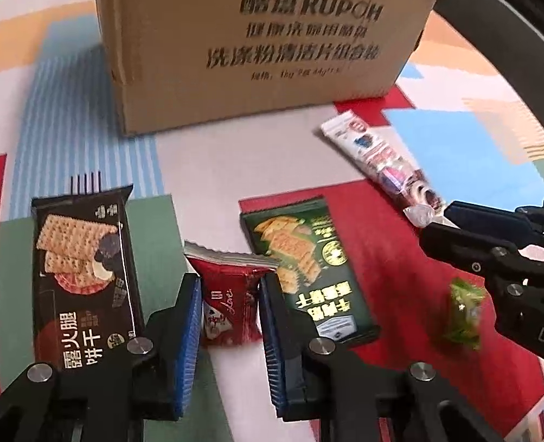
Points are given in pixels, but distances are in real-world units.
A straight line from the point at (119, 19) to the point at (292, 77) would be 12.3 cm long.
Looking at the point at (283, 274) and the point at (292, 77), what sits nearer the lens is the point at (283, 274).
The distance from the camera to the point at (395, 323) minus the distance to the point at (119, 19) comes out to 5.6 cm.
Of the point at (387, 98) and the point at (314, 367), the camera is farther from the point at (387, 98).
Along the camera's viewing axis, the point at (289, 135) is 23.3 cm out.
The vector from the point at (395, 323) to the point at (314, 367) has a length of 12.2 cm.
